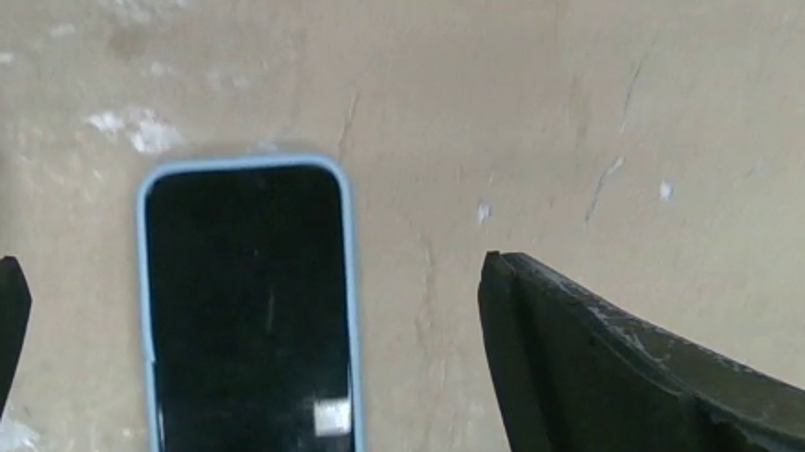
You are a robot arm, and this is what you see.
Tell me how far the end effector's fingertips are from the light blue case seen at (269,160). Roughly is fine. 13 cm.
